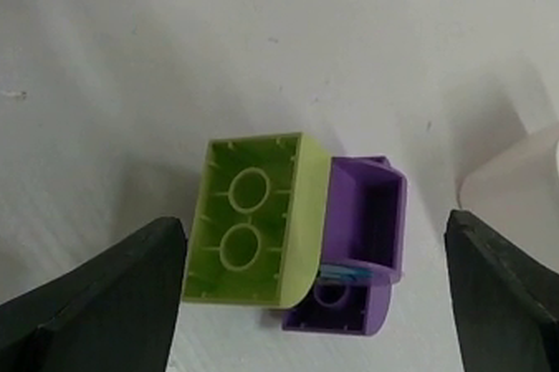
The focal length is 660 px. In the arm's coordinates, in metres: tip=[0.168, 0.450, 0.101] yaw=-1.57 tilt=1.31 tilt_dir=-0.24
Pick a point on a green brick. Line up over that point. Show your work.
Green brick: at (255, 245)
Where the gripper would land: (238, 247)
Offset right in the picture ≈ 0.005 m
Offset up in the picture ≈ 0.001 m
Picture right, in the arm's axes = (cos(yaw), sin(yaw)) = (cos(-1.57), sin(-1.57)) = (0.001, -1.000)
Picture up, in the arm's axes = (-sin(yaw), cos(yaw)) = (1.000, 0.001)
Move = offset right * picture right + offset up * picture up = 0.005 * (0.001, -1.000) + 0.001 * (1.000, 0.001) = (0.001, -0.005) m
Goal = tip + move = (0.168, 0.450) + (0.001, -0.005) = (0.169, 0.445) m
Distance to move = sqrt(0.001^2 + (-0.005)^2) = 0.005 m
Lined up before the move (within 0.02 m)? 0.005 < 0.02, so yes
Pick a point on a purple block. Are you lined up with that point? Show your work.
Purple block: at (369, 189)
Where the gripper would land: (238, 247)
Offset right in the picture ≈ 0.050 m
Offset up in the picture ≈ 0.025 m
Picture right, in the arm's axes = (cos(yaw), sin(yaw)) = (cos(-1.57), sin(-1.57)) = (0.001, -1.000)
Picture up, in the arm's axes = (-sin(yaw), cos(yaw)) = (1.000, 0.001)
Move = offset right * picture right + offset up * picture up = 0.050 * (0.001, -1.000) + 0.025 * (1.000, 0.001) = (0.025, -0.050) m
Goal = tip + move = (0.168, 0.450) + (0.025, -0.050) = (0.193, 0.400) m
Distance to move = sqrt(0.025^2 + (-0.050)^2) = 0.056 m
Lined up (within 0.02 m)? 0.056 >= 0.02, so no
